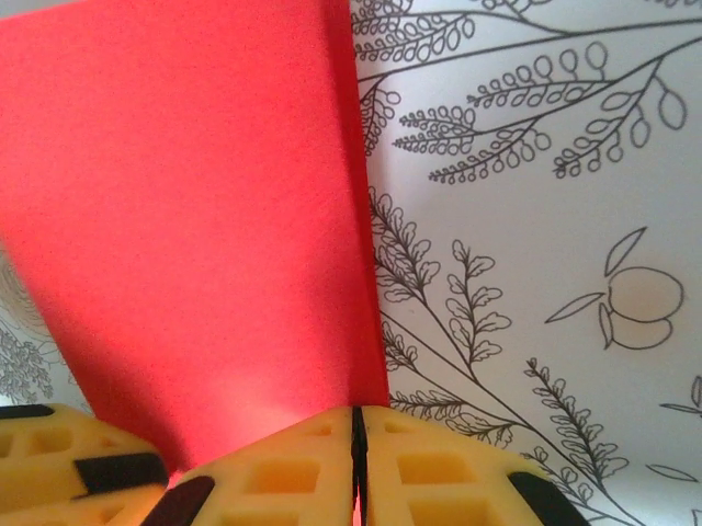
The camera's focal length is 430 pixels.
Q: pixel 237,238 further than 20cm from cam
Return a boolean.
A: False
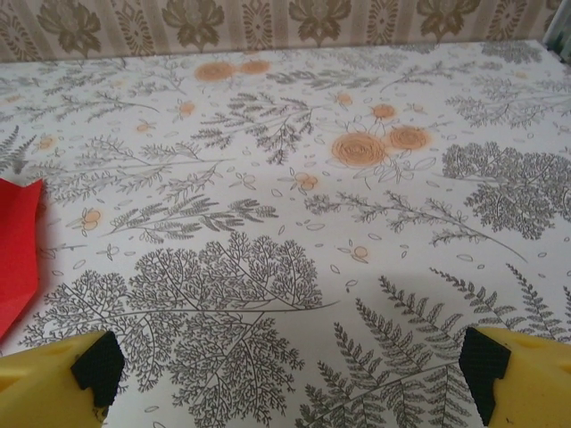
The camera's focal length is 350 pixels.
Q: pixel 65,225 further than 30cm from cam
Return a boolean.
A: False
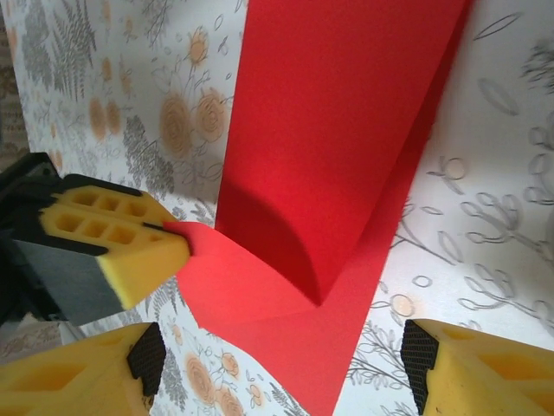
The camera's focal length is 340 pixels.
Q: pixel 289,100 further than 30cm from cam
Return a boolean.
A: False
